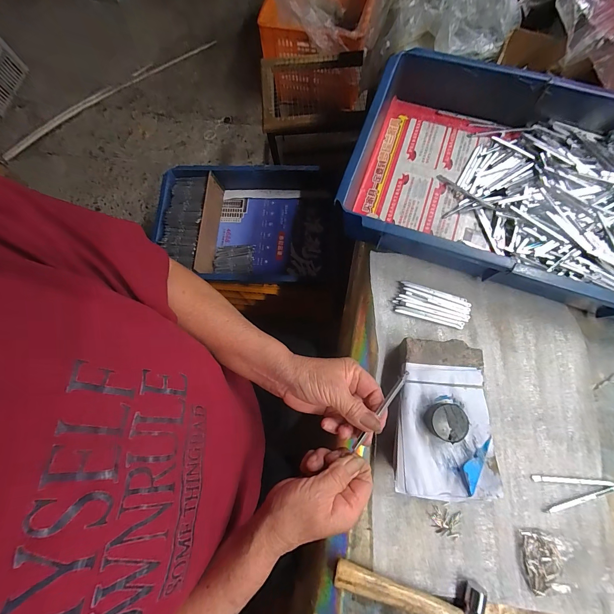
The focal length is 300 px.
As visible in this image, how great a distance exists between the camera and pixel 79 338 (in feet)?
0.624

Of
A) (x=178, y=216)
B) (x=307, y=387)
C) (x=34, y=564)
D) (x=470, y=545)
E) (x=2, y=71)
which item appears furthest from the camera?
(x=2, y=71)

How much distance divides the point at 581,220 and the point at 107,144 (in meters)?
1.331

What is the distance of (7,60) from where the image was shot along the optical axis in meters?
1.004

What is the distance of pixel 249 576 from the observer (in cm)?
24.7

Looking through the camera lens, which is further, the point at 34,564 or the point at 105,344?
the point at 105,344

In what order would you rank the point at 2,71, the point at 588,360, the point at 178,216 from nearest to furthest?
the point at 588,360
the point at 178,216
the point at 2,71

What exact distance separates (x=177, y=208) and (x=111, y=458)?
619 millimetres

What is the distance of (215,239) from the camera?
72.9cm

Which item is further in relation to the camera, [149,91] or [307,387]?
[149,91]

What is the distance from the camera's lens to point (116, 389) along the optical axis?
0.668ft

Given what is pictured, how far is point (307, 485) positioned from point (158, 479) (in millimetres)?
121

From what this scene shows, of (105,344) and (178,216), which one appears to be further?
(178,216)

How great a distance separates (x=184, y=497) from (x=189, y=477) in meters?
0.014

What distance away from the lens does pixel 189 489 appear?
0.240 meters

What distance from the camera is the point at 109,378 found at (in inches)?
7.92

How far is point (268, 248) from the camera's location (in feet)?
2.402

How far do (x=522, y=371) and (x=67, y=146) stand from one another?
1.443 metres

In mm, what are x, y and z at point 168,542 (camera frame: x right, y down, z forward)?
(-98, 167, 214)

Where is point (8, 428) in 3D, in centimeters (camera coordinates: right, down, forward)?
(-15.2, 6.2, 15.3)

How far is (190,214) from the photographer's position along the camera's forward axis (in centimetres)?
68.6

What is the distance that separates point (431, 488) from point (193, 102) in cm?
144.3

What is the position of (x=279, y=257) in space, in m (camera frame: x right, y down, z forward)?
(-0.067, -0.118, 0.724)
